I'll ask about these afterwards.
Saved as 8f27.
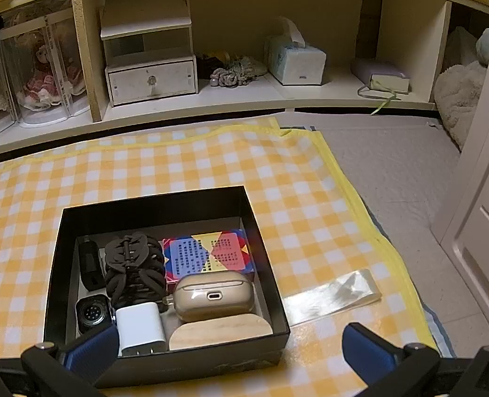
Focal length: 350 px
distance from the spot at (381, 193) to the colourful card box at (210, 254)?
28.6 cm

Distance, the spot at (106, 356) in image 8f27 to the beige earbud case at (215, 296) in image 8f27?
19.5 cm

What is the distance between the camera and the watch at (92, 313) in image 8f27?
30.3 cm

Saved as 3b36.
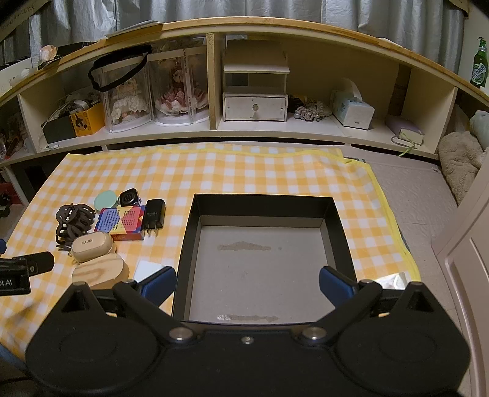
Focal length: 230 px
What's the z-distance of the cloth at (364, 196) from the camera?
39.7 cm

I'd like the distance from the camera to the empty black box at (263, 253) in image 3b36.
32.1 cm

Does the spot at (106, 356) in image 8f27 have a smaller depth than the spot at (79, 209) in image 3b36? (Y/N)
Y

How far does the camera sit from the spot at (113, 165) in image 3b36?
43.3 cm

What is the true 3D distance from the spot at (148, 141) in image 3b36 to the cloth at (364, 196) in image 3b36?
54.5 cm

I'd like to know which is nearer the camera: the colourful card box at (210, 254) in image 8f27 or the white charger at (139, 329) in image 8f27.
The white charger

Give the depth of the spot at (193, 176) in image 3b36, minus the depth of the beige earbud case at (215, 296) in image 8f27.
11.7 cm

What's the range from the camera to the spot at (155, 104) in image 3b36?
57.2 cm

